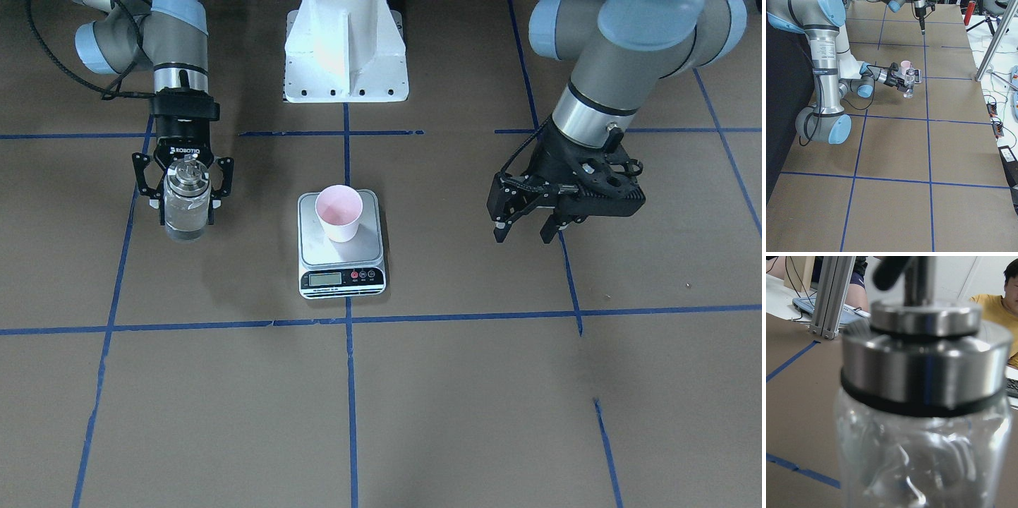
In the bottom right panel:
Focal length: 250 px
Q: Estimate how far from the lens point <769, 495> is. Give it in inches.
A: Maybe 10.7 in.
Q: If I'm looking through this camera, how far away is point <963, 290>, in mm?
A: 2324 mm or so.
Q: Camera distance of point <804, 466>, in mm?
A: Around 317 mm.
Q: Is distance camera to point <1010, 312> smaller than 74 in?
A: yes
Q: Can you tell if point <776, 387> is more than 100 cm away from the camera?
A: no
